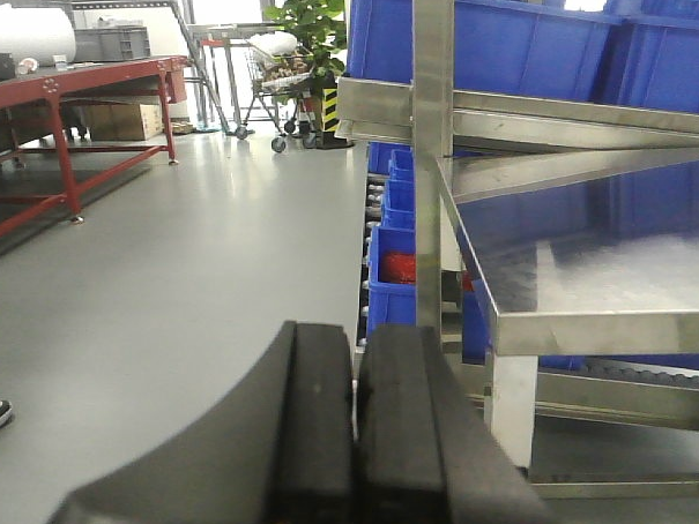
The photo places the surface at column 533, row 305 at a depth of 43 cm.
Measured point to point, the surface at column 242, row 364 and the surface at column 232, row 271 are 65 cm apart.
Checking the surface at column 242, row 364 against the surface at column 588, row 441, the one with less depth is the surface at column 588, row 441.
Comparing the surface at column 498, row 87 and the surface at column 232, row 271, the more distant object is the surface at column 232, row 271.
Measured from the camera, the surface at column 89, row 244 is 259 cm away.
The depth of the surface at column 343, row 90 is 90 cm.
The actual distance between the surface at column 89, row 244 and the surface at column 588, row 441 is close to 219 cm.
